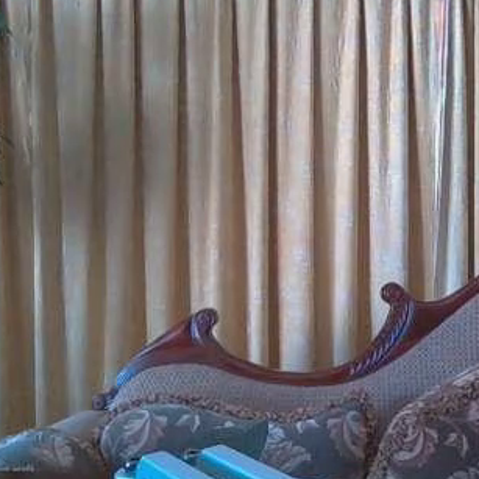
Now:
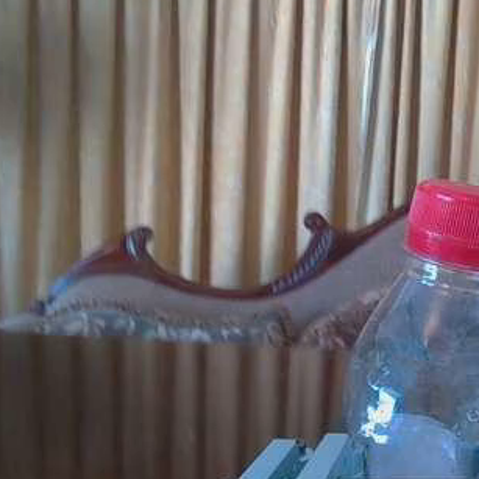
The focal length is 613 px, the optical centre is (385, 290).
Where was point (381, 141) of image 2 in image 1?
[457, 200]
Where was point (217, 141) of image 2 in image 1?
[283, 213]
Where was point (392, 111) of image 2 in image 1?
[467, 168]
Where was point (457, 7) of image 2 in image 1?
out of view
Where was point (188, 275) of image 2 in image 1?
[256, 359]
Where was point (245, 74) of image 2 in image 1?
[309, 141]
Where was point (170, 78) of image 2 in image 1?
[233, 152]
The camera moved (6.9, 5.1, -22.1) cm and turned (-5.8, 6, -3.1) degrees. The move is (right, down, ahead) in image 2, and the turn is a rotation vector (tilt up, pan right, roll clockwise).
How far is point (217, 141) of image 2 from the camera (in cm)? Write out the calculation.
Same point in image 1: (283, 213)
Lens distortion: small
Without the rotation = (283, 213) rotated by (5.8, -6, 3.1) degrees = (219, 139)
Parallax in x = 219 - 217 = 2 px, too small to triangulate
Depth by eye ≈ 246.3 cm
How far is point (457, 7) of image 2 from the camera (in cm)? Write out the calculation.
Same point in image 1: out of view, so can't triangulate
Depth by eye ≈ 247.5 cm
